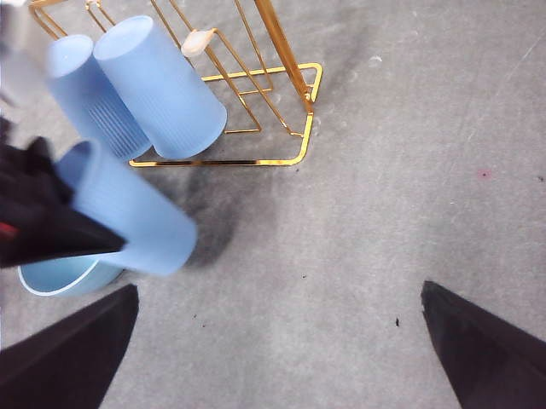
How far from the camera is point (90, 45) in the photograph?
1.104 ft

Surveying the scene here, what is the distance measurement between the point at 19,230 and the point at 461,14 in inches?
16.08

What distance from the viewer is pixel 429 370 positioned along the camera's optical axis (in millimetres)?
253

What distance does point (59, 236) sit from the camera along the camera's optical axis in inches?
8.58

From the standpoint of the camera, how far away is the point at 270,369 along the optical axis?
0.292m

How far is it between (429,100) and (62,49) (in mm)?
330

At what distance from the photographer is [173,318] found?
1.133ft

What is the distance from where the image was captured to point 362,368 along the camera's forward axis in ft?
0.881

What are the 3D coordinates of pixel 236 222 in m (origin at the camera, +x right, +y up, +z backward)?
(-0.041, -0.019, -0.367)

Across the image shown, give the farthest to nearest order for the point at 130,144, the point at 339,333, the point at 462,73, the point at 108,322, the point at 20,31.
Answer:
the point at 130,144 → the point at 462,73 → the point at 339,333 → the point at 20,31 → the point at 108,322

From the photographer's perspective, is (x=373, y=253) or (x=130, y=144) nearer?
(x=373, y=253)

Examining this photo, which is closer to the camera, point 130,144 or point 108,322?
point 108,322

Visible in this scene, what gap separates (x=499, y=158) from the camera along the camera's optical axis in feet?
0.978

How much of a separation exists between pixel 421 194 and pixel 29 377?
0.287 m

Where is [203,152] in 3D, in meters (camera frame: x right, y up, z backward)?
(-0.085, 0.056, -0.427)

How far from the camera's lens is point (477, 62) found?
344 millimetres

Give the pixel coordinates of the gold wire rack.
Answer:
(289, 85)

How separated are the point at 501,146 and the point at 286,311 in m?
0.212
